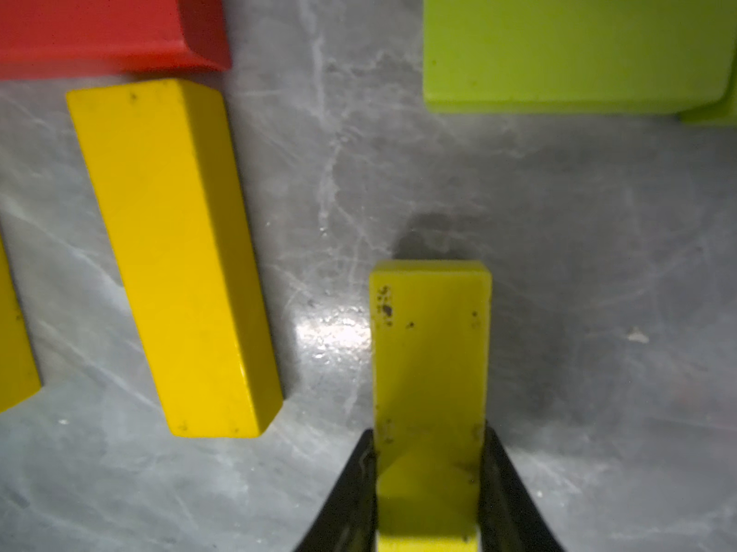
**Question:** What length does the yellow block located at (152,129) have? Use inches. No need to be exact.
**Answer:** ~4 inches

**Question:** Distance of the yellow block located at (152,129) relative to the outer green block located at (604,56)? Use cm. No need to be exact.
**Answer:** ~10 centimeters

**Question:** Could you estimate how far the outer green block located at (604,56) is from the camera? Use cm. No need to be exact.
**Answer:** ~6 centimeters

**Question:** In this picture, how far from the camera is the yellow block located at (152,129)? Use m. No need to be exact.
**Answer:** ~0.07 meters

